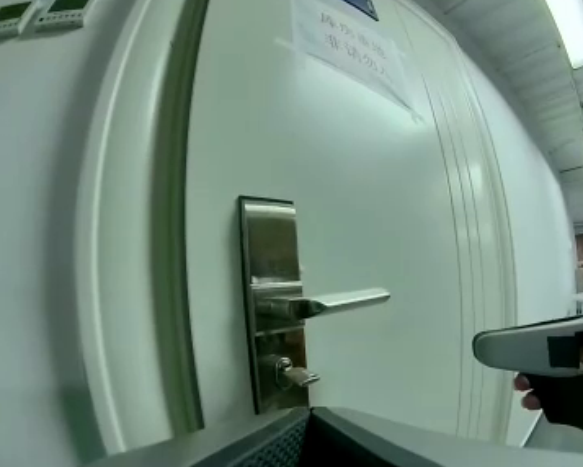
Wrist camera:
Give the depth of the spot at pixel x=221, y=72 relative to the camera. 12.2 inches
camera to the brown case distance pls No brown case in this image
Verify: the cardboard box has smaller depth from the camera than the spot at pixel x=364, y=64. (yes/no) Not visible
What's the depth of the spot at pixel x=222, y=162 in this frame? 11.1 inches
